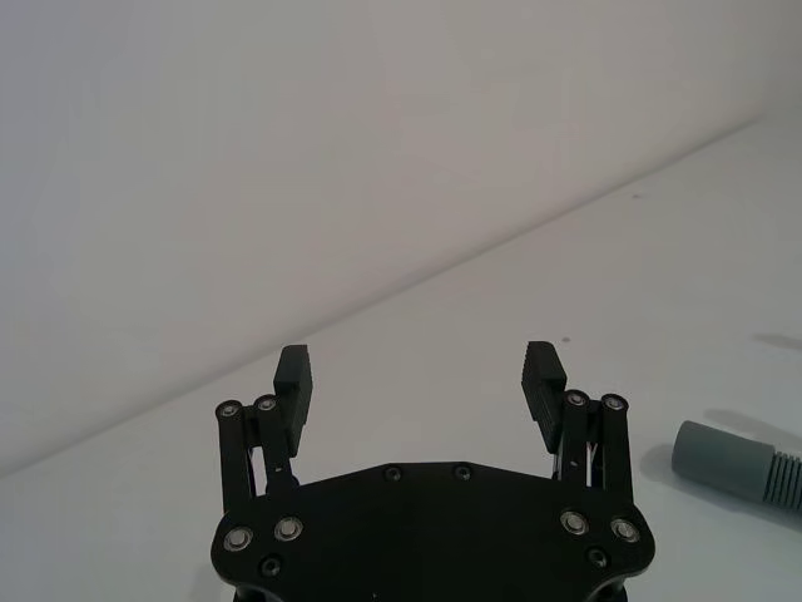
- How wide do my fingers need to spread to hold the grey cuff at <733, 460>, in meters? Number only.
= 0.025
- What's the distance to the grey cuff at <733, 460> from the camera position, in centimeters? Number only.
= 21.7
